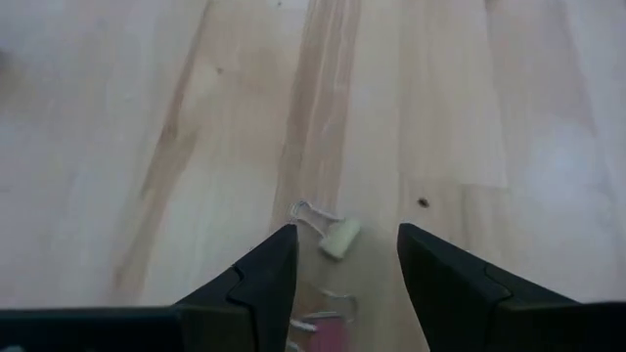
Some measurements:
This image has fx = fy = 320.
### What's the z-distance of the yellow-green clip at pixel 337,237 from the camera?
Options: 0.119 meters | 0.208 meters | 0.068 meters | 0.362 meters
0.119 meters

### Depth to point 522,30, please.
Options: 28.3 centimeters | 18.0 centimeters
18.0 centimeters

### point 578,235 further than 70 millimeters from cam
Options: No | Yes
Yes

